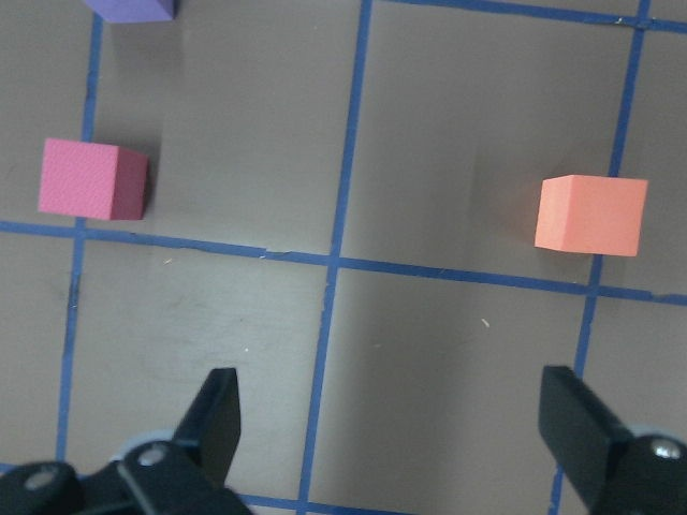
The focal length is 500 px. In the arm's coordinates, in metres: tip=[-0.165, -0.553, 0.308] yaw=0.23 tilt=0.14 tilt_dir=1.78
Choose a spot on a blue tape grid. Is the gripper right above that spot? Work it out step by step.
Blue tape grid: pixel (640, 21)
Spot straight below the gripper: (372, 275)
Gap right in the picture ~ 0.240 m
Gap up in the picture ~ 0.221 m
Picture right, in the arm's axes = (cos(yaw), sin(yaw)) = (cos(0.23), sin(0.23)) = (0.974, 0.228)
Picture up, in the arm's axes = (-sin(yaw), cos(yaw)) = (-0.228, 0.974)
Move = gap right * picture right + gap up * picture up = 0.240 * (0.974, 0.228) + 0.221 * (-0.228, 0.974) = (0.183, 0.270) m
Goal = tip + move = (-0.165, -0.553) + (0.183, 0.270) = (0.018, -0.283) m
Length of the move = sqrt(0.183**2 + 0.270**2) = 0.326 m
Lined up (within 0.02 m)? 0.326 >= 0.02, so no
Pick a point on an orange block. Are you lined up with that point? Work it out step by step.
Orange block: pixel (590, 214)
Spot straight below the gripper: (372, 275)
Gap right in the picture ~ 0.174 m
Gap up in the picture ~ 0.053 m
Picture right, in the arm's axes = (cos(yaw), sin(yaw)) = (cos(0.23), sin(0.23)) = (0.974, 0.228)
Picture up, in the arm's axes = (-sin(yaw), cos(yaw)) = (-0.228, 0.974)
Move = gap right * picture right + gap up * picture up = 0.174 * (0.974, 0.228) + 0.053 * (-0.228, 0.974) = (0.157, 0.091) m
Goal = tip + move = (-0.165, -0.553) + (0.157, 0.091) = (-0.008, -0.462) m
Length of the move = sqrt(0.157**2 + 0.091**2) = 0.181 m
Lined up (within 0.02 m)? 0.181 >= 0.02, so no
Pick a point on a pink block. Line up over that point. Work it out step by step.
Pink block: pixel (89, 179)
Spot straight below the gripper: (372, 275)
Gap right in the picture ~ -0.227 m
Gap up in the picture ~ 0.087 m
Picture right, in the arm's axes = (cos(yaw), sin(yaw)) = (cos(0.23), sin(0.23)) = (0.974, 0.228)
Picture up, in the arm's axes = (-sin(yaw), cos(yaw)) = (-0.228, 0.974)
Move = gap right * picture right + gap up * picture up = -0.227 * (0.974, 0.228) + 0.087 * (-0.228, 0.974) = (-0.241, 0.033) m
Goal = tip + move = (-0.165, -0.553) + (-0.241, 0.033) = (-0.406, -0.520) m
Length of the move = sqrt((-0.241)**2 + 0.033**2) = 0.243 m
Lined up to begin with (within 0.02 m)? 0.243 >= 0.02, so no
